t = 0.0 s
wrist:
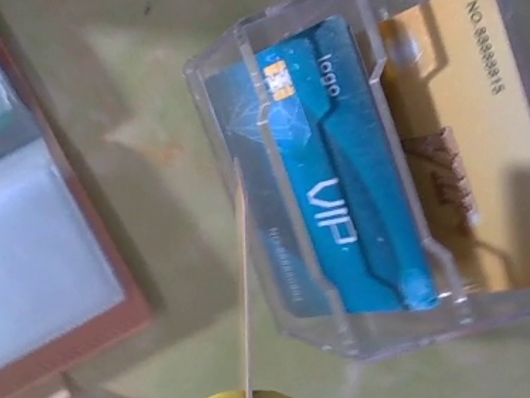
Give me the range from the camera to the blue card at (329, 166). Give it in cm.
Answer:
16.7 centimetres
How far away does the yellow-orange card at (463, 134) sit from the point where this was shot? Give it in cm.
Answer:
15.6 centimetres
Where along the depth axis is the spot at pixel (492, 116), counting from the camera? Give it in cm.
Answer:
15.0 centimetres
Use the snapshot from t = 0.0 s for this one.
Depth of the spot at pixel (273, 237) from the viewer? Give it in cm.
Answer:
19.1 centimetres
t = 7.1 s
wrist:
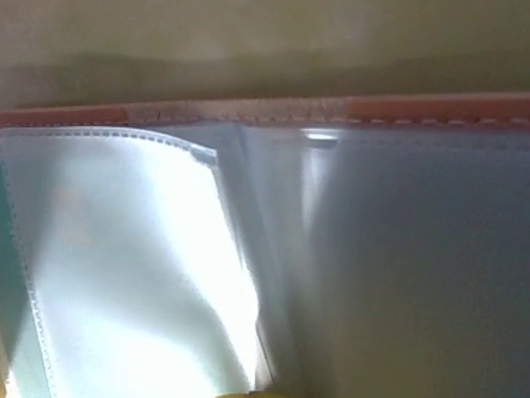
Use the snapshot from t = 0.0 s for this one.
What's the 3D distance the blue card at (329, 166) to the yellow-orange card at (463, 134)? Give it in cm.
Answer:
3.9 centimetres
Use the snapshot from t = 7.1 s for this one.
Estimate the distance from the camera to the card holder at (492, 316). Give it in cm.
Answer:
6.5 centimetres
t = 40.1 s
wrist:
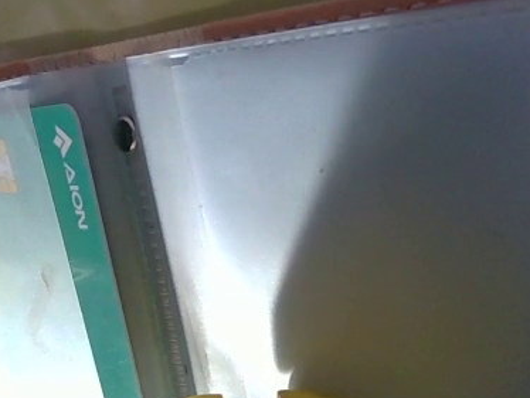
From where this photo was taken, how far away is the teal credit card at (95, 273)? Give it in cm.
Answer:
10.7 centimetres
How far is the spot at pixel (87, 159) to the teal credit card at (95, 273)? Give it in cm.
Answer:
2.4 centimetres
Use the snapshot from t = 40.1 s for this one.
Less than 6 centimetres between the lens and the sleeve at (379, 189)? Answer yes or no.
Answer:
No
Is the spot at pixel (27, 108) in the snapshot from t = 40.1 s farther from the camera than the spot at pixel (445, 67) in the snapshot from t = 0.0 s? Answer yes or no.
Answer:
No
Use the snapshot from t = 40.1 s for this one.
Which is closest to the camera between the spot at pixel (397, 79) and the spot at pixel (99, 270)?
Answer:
The spot at pixel (397, 79)
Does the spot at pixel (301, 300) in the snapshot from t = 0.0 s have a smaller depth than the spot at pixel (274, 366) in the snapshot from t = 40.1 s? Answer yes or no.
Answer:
No
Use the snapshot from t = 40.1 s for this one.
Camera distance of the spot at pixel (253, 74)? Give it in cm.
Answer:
7.8 centimetres
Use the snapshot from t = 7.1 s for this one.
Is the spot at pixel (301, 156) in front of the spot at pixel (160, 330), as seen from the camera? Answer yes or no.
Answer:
Yes
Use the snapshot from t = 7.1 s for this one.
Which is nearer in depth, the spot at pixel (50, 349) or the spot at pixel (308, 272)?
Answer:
The spot at pixel (308, 272)
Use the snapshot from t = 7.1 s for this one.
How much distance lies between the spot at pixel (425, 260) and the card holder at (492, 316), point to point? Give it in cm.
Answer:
1.0 centimetres
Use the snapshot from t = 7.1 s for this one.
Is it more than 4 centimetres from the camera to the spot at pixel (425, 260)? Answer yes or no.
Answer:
Yes
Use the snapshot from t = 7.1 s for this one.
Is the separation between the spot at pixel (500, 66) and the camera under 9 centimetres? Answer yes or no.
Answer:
Yes
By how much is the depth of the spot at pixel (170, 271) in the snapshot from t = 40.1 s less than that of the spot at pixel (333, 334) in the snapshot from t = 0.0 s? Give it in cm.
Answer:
8.3 centimetres
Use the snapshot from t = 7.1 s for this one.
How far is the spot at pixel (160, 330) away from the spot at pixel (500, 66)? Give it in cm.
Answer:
7.0 centimetres
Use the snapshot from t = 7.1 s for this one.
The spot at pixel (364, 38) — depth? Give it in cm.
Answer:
6.8 centimetres
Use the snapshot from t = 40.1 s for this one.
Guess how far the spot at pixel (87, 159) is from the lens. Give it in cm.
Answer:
9.9 centimetres
